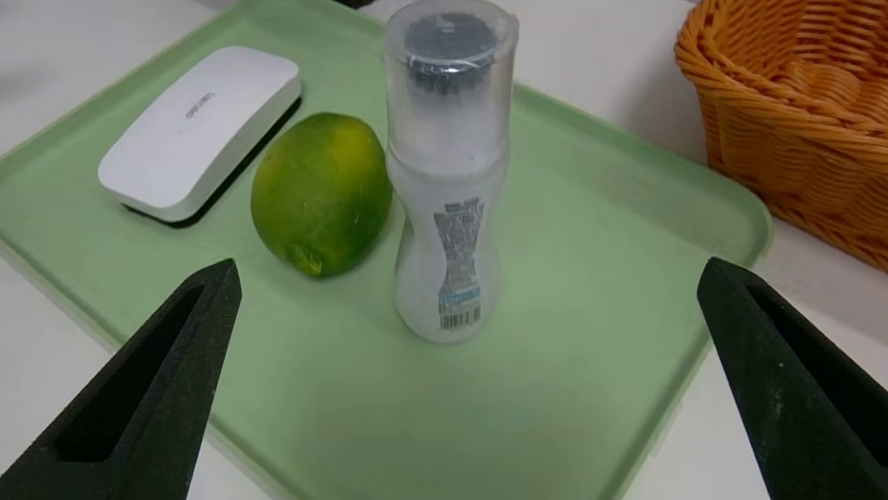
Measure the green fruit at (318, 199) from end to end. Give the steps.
Physical size: about 7.6 cm
Edge pixels: (288, 261), (359, 120)
Size in the image = sqrt((359 - 288)^2 + (261 - 120)^2) = 158 px
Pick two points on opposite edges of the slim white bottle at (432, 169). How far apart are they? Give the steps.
Physical size: about 3.9 cm
Edge pixels: (387, 169), (505, 169)
Size in the image = 505 - 387 = 118 px
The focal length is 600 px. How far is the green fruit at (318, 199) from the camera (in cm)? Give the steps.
Distance from the camera = focal length * physical size / size in the image = 600 * 7.6 / 158 = 28.9 cm
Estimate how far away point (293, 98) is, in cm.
36.9
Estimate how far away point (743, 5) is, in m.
0.300
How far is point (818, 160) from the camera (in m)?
0.264
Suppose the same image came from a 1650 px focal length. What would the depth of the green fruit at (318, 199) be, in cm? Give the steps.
Distance from the camera = focal length * physical size / size in the image = 1650 * 7.6 / 158 = 79.4 cm
